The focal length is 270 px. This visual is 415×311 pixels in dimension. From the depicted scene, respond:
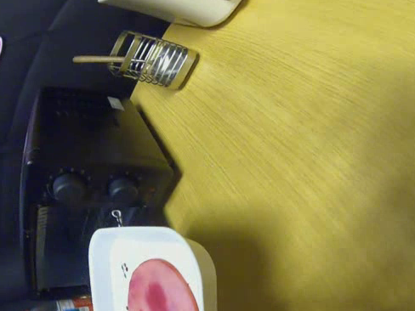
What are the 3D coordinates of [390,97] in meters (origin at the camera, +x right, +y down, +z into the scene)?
(0.144, -0.065, 0.181)

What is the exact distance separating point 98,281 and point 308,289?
205mm

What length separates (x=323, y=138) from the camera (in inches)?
8.64

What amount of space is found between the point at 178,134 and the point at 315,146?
19.0 cm

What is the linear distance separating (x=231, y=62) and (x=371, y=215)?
0.251 meters

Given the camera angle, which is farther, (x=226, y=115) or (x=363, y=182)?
(x=226, y=115)

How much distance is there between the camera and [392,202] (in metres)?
0.165

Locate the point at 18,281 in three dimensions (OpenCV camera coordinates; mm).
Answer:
(-725, 480, 737)

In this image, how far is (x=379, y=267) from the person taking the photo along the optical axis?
15.6 centimetres

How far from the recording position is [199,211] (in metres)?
0.309

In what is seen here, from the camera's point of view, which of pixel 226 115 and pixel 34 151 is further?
pixel 226 115

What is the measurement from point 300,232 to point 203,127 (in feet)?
0.603

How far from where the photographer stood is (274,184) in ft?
0.805

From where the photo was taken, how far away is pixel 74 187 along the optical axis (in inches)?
10.09

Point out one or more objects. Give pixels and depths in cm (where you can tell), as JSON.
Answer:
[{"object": "wooden handle", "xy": [93, 59]}, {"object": "white square plate", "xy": [106, 265]}, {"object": "light wooden table", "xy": [382, 163], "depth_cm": 17.8}, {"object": "black toaster oven", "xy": [76, 138], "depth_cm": 29.8}]

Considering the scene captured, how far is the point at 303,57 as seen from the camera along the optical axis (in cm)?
24.8

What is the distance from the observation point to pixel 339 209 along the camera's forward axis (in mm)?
195

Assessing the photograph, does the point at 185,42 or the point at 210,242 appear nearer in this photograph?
the point at 210,242
